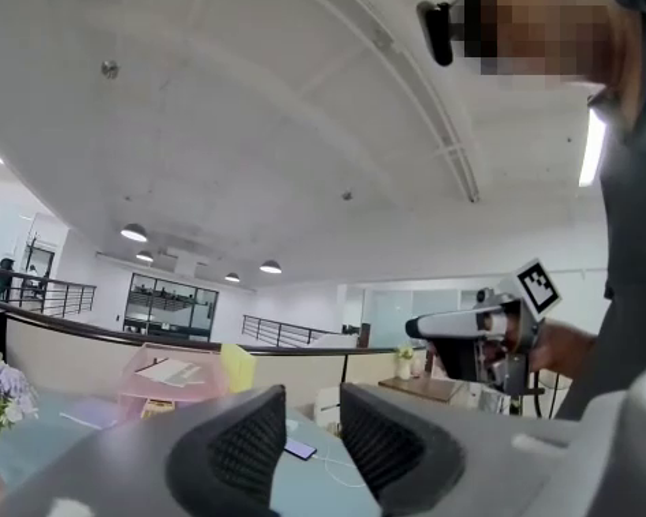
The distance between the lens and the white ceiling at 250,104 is 2.31 m.
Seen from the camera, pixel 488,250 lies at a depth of 2.84 m.
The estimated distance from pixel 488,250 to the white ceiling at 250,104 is 4.01 m.
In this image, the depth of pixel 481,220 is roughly 3.01 m.
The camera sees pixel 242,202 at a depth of 4.24 m.
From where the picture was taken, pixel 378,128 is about 2.55 m away.
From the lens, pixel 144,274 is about 5.30 m away.
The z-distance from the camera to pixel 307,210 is 4.50 m.
